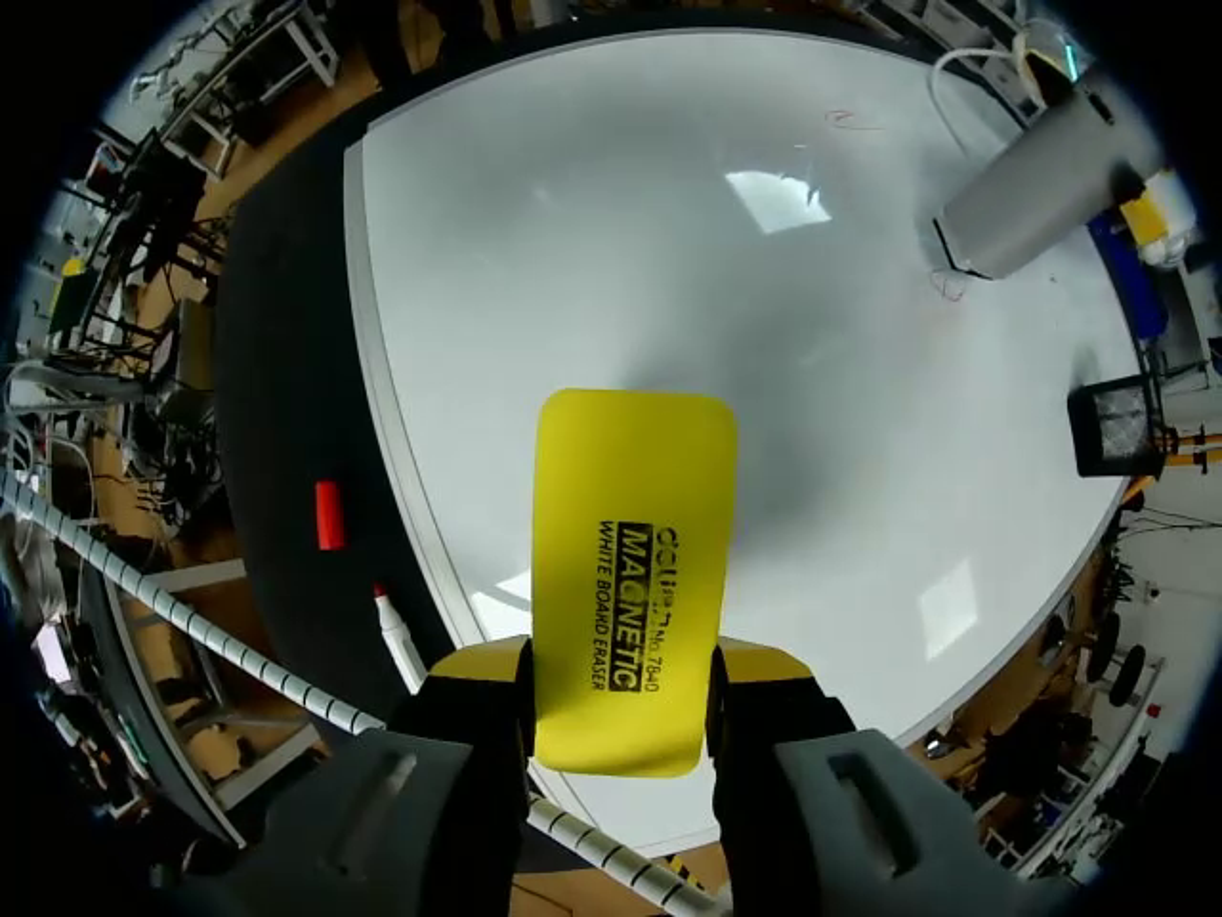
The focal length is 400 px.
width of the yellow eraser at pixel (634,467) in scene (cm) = 4.3
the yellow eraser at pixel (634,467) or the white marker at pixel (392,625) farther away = white marker
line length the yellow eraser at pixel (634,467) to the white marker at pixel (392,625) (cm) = 17.2
